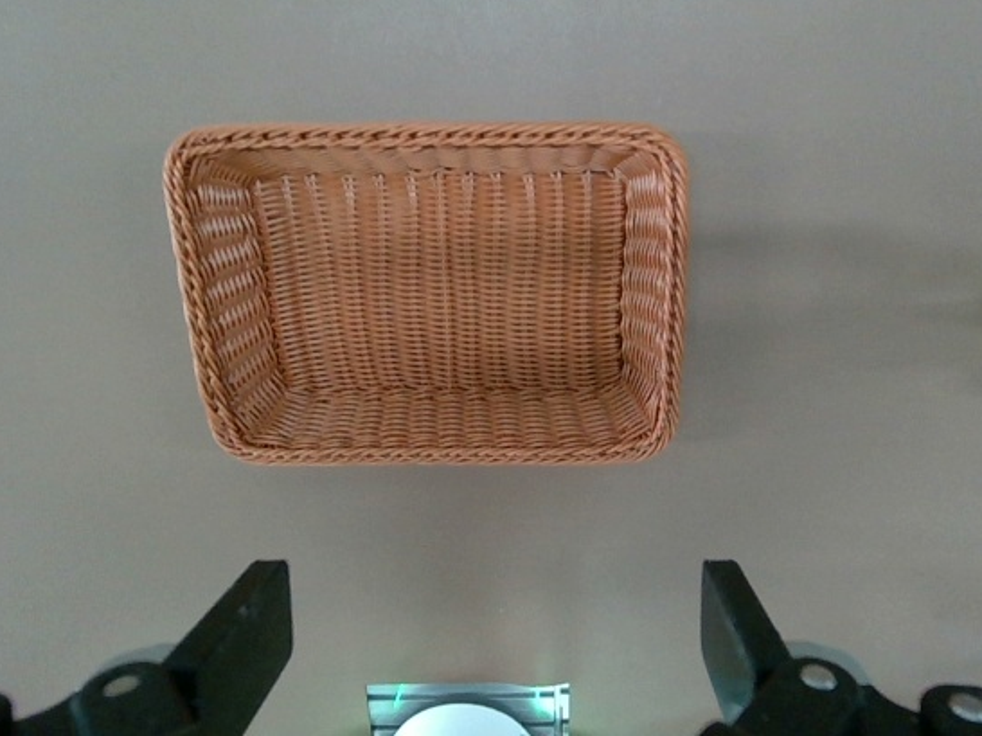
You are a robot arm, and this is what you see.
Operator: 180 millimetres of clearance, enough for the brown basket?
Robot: no
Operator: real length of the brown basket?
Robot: 340 millimetres
